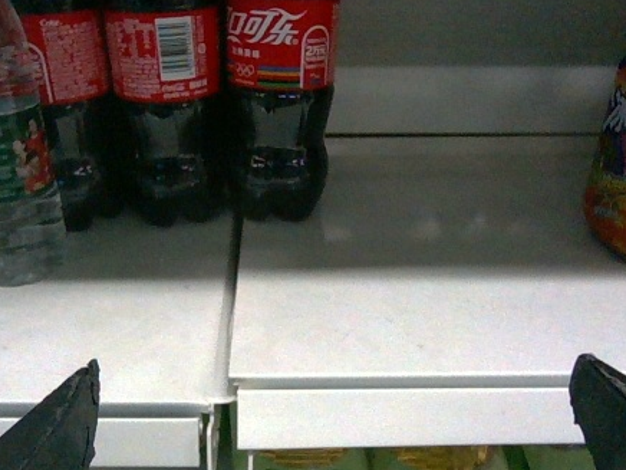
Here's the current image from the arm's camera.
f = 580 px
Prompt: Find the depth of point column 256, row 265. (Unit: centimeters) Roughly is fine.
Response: 38 cm

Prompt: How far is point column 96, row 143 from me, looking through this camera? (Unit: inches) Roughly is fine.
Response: 16 in

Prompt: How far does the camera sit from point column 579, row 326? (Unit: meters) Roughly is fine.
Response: 0.34 m

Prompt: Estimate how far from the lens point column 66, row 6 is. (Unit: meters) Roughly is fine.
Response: 0.36 m

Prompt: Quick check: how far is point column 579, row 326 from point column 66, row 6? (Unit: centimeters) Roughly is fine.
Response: 37 cm

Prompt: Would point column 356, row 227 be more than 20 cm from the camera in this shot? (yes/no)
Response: yes

